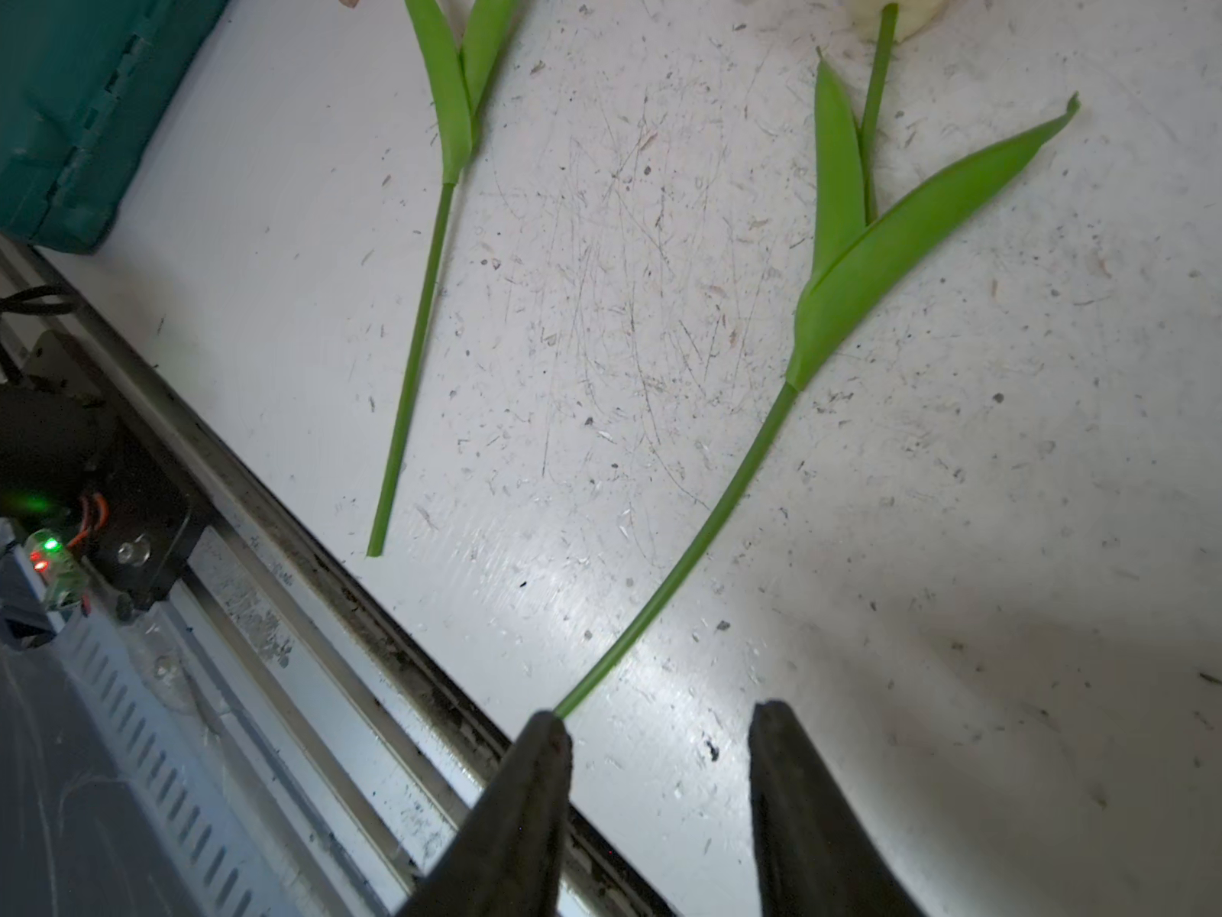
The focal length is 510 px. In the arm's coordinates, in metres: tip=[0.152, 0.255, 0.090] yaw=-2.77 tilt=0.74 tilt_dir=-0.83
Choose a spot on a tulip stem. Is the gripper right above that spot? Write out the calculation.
Tulip stem: at (741, 479)
Where the gripper would land: (731, 665)
Error right in the image ≈ 0.007 m
Error up in the image ≈ 0.059 m
Image right, in the arm's axes = (cos(yaw), sin(yaw)) = (cos(-2.77), sin(-2.77)) = (-0.932, -0.363)
Image up, in the arm's axes = (-sin(yaw), cos(yaw)) = (0.363, -0.932)
Move = error right × image right + error up × image up = 0.007 × (-0.932, -0.363) + 0.059 × (0.363, -0.932) = (0.015, -0.058) m
Target = tip + move = (0.152, 0.255) + (0.015, -0.058) = (0.167, 0.197) m
Distance to move = √(0.015² + (-0.058)²) = 0.060 m
Lined up (within 0.02 m)? 0.060 ≥ 0.02, so no
